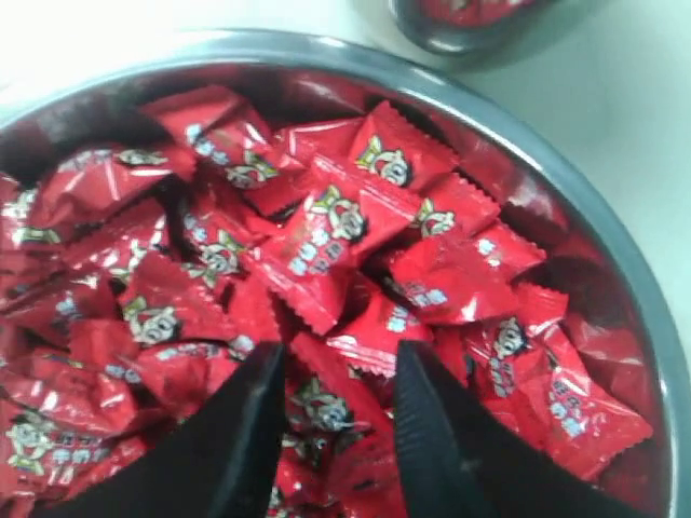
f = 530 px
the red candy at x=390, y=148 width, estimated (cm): 1.5
